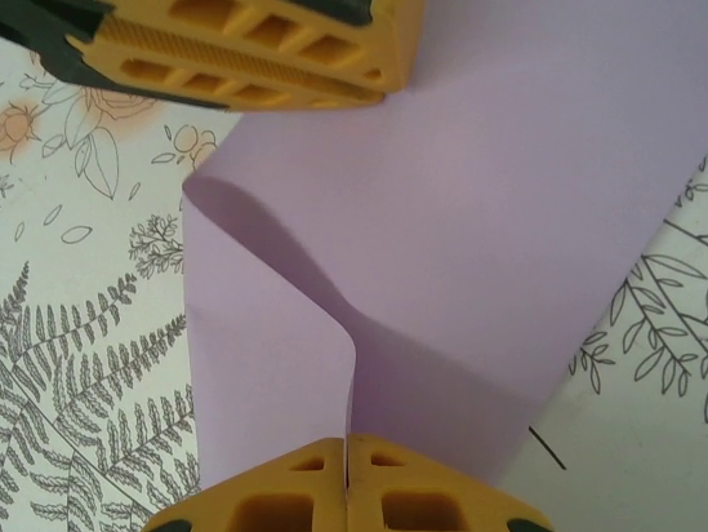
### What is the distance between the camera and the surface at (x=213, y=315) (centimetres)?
13

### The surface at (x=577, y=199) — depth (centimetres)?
10

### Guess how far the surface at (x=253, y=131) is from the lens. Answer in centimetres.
13

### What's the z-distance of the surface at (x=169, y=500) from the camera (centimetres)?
12

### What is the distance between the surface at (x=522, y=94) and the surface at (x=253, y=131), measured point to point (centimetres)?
7

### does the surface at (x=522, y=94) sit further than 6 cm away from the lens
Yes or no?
Yes

